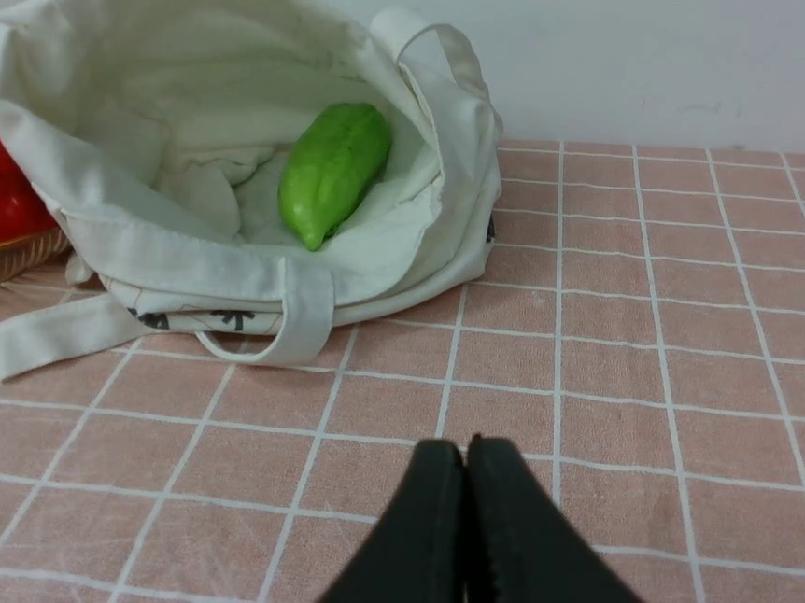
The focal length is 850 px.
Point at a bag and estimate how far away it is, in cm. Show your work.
Position in the image: (129, 238)
Edges: (26, 173), (496, 149)
Size in pixels = √((496 − 26)² + (173 − 149)²) = 471 px
Actual size ≈ 21.3 cm
Depth = focal length × actual size ÷ size in pixels = 850 × 21.3 ÷ 471 = 38.4 cm
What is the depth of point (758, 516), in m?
0.31
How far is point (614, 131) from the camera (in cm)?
56.8
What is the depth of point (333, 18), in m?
0.39
